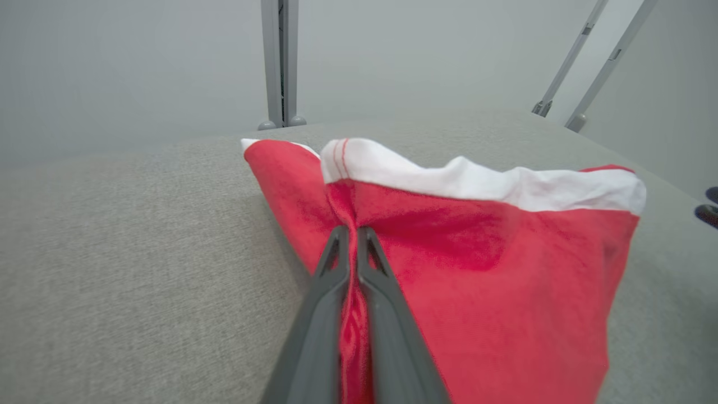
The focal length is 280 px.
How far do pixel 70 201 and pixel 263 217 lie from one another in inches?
5.38

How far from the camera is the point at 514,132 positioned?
456mm

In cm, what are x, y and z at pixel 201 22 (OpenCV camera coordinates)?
(-24.9, -30.4, 41.4)

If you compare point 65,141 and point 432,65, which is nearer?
point 65,141

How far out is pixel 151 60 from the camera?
41.0 centimetres

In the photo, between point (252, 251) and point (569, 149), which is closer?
point (252, 251)

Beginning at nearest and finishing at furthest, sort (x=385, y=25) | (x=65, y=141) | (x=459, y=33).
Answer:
(x=65, y=141), (x=385, y=25), (x=459, y=33)

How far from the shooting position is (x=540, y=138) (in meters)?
0.46

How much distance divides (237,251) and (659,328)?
0.31 m

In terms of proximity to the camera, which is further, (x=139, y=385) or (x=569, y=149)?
(x=569, y=149)

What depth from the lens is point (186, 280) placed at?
15.0 cm

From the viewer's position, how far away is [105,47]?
1.211 ft

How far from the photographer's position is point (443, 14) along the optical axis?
2.006 feet

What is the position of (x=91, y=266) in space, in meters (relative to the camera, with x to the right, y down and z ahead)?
(-0.151, 0.029, 0.146)

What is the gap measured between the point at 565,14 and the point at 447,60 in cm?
41.9

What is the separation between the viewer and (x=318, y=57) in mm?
552

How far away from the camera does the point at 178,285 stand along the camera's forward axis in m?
0.15

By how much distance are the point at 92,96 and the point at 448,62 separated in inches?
29.14

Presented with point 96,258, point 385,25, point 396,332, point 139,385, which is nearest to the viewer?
point 396,332

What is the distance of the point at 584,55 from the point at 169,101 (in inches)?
47.20

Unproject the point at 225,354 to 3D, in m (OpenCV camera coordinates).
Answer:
(-0.064, 0.066, 0.127)

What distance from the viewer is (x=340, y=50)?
1.839 ft

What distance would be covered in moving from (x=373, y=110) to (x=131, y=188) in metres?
0.59
